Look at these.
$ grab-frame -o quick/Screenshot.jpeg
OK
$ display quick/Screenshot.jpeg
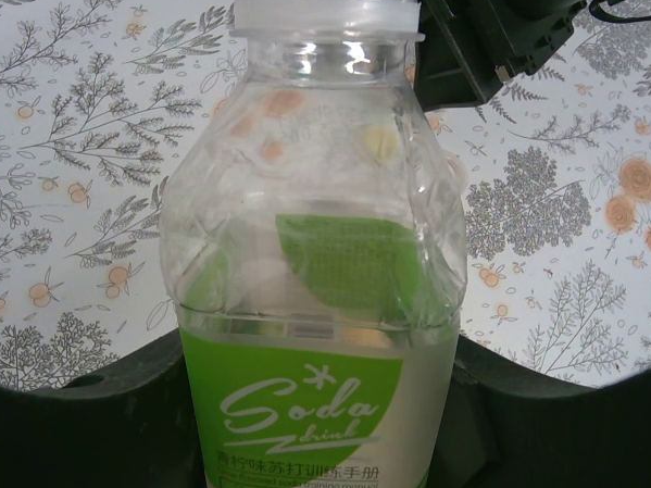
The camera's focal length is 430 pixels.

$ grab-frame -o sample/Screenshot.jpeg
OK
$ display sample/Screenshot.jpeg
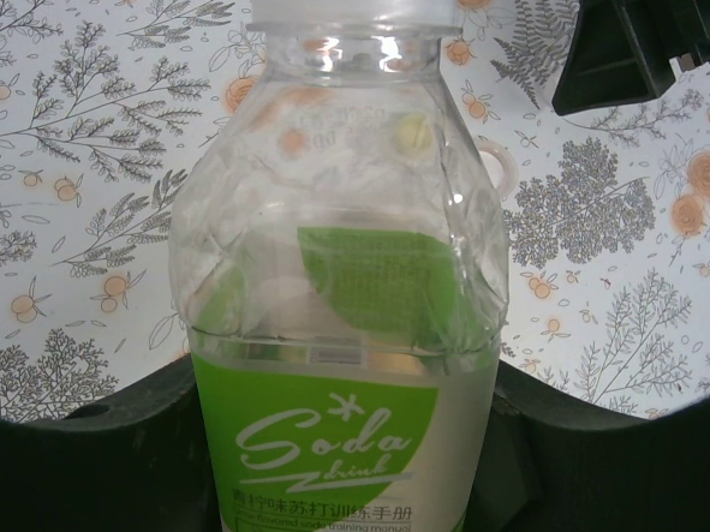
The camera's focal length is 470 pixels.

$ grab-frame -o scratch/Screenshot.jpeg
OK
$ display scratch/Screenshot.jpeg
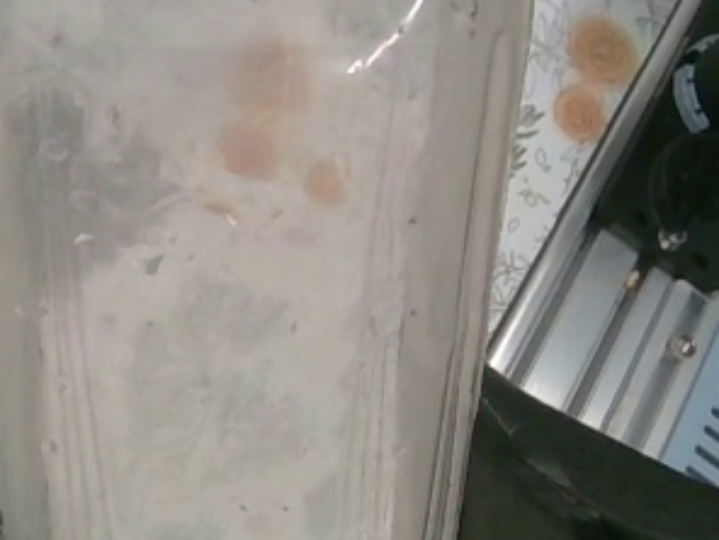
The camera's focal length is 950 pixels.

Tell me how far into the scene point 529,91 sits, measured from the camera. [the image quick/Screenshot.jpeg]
37.6cm
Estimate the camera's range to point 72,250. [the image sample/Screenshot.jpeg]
25.7cm
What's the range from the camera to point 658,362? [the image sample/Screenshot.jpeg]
33.6cm
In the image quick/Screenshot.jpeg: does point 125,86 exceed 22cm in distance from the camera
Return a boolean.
True
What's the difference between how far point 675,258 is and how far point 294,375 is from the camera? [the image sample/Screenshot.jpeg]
27.8cm
